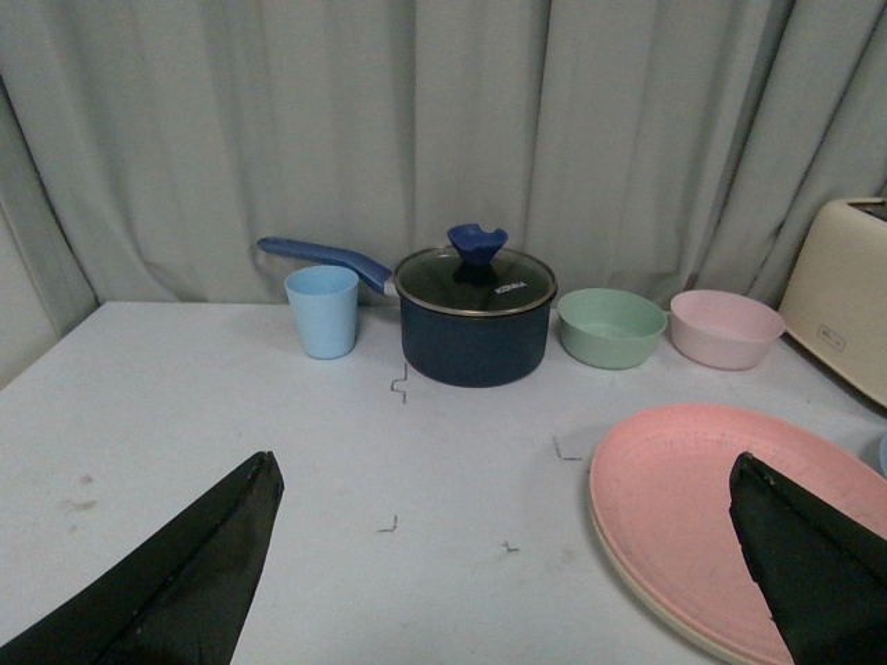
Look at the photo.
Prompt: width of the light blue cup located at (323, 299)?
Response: From the image, the width of the light blue cup located at (323, 299) is estimated at 6.4 centimetres.

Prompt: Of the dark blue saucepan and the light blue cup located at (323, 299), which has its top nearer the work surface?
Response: The one that's less tall is the light blue cup.

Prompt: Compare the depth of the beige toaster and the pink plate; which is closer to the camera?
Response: Between the beige toaster and the pink plate, the one that comes first in depth is the pink plate.

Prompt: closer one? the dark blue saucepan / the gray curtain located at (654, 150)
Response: In this photo, of the dark blue saucepan and the gray curtain located at (654, 150), the one closer to the camera is the dark blue saucepan.

